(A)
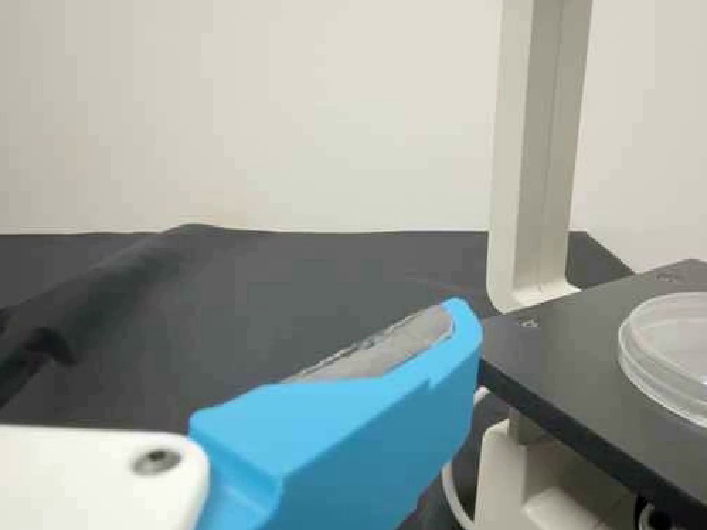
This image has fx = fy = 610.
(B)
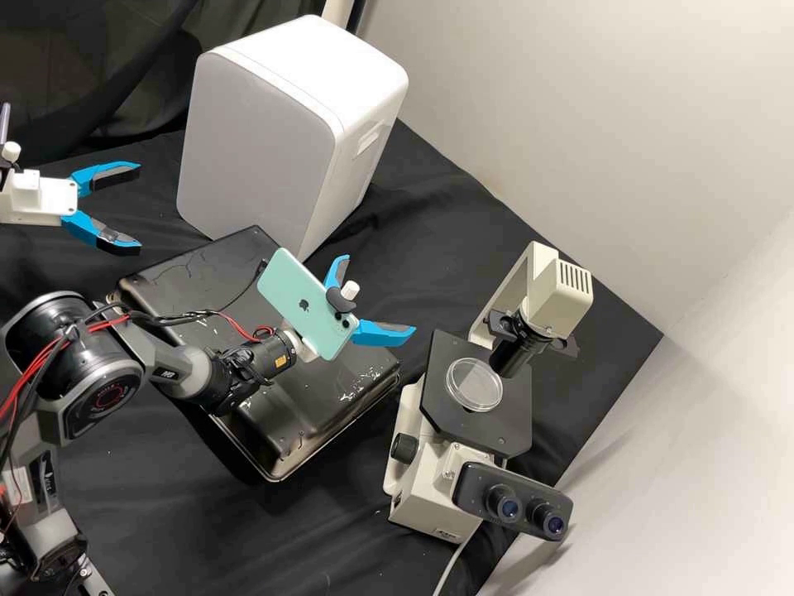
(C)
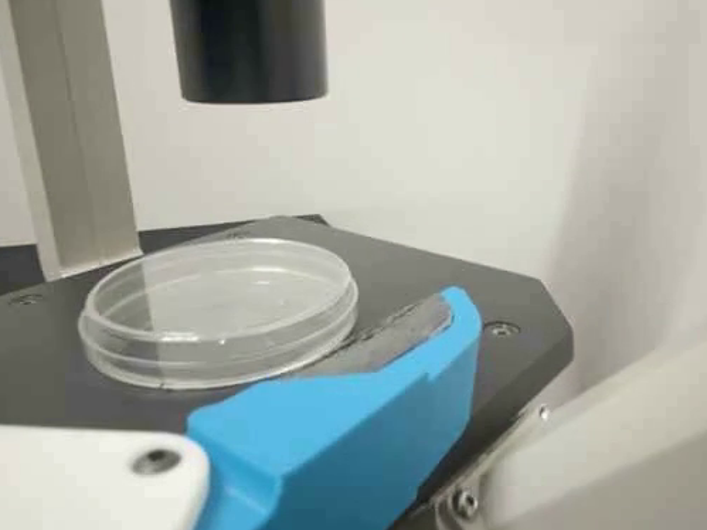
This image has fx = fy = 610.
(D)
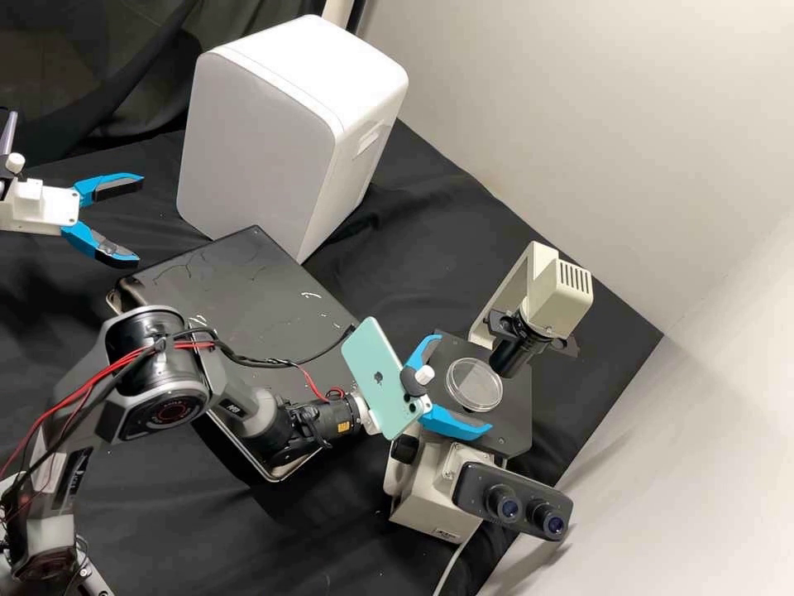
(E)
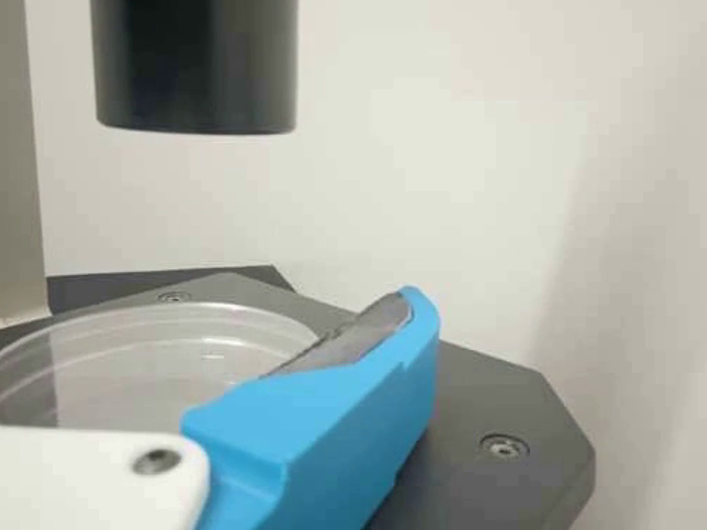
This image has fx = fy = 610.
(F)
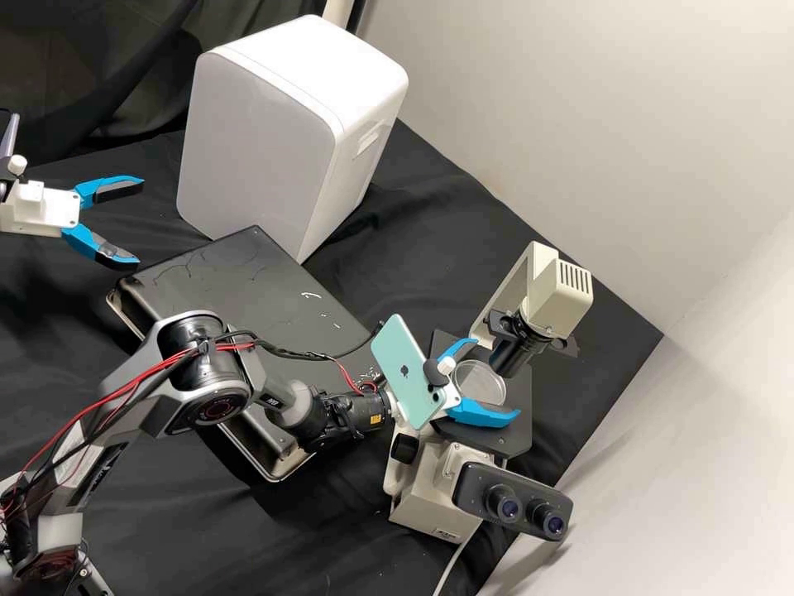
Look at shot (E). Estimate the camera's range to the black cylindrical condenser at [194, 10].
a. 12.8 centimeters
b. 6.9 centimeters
a. 12.8 centimeters
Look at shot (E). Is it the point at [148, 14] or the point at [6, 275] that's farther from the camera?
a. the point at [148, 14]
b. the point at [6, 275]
b. the point at [6, 275]
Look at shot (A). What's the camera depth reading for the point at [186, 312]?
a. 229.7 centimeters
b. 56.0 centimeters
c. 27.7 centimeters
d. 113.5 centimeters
b. 56.0 centimeters
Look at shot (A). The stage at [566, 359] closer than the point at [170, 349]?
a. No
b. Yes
b. Yes
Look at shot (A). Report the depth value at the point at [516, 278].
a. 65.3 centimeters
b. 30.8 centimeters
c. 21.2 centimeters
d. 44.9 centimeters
b. 30.8 centimeters
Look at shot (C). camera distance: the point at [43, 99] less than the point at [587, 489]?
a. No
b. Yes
a. No
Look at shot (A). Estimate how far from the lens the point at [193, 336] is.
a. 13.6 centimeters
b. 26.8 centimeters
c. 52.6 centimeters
c. 52.6 centimeters
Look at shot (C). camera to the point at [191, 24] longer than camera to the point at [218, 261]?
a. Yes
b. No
b. No
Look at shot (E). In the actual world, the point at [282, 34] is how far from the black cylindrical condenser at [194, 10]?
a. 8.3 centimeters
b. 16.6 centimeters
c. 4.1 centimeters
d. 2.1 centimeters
d. 2.1 centimeters
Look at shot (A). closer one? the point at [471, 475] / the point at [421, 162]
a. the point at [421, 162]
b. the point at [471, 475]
b. the point at [471, 475]
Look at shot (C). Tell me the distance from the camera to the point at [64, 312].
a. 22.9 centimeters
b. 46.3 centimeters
a. 22.9 centimeters
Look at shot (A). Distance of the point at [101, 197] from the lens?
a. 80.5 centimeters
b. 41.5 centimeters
a. 80.5 centimeters
